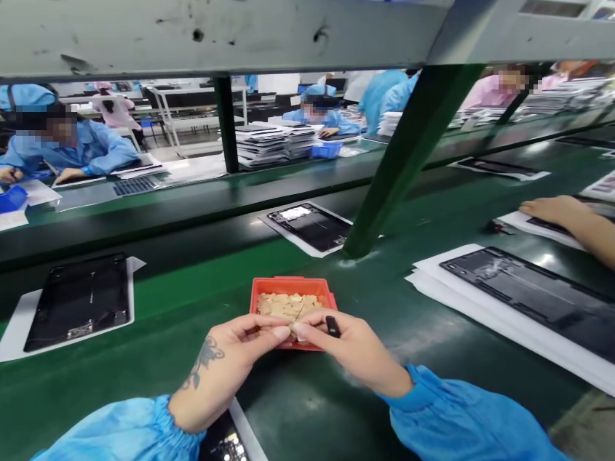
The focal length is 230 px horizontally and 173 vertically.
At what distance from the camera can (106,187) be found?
2.566 feet

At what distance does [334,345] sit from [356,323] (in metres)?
0.04

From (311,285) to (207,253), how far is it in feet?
0.89

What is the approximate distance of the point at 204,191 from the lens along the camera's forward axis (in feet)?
3.12

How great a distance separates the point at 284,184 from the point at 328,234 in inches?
25.44

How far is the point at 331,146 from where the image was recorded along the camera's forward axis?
1213 mm

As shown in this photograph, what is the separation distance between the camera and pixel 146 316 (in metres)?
0.35

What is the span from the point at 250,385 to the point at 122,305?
0.971ft

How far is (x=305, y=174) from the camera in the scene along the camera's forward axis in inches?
47.71

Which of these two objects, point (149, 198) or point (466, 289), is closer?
point (466, 289)

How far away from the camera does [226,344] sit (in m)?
0.20

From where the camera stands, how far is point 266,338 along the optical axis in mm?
222

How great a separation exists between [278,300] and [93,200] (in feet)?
2.73

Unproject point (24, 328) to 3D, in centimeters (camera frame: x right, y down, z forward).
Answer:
(-48.4, 22.6, 28.7)

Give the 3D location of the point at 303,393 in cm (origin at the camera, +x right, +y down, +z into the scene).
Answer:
(-0.6, 27.8, 29.4)

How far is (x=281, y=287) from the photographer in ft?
1.32

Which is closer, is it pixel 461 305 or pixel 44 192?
pixel 461 305

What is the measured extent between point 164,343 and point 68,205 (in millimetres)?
801

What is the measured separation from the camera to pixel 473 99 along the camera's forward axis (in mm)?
2156

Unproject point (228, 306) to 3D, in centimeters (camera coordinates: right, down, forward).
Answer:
(-14.3, 18.4, 39.3)

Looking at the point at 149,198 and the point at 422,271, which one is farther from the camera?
the point at 149,198
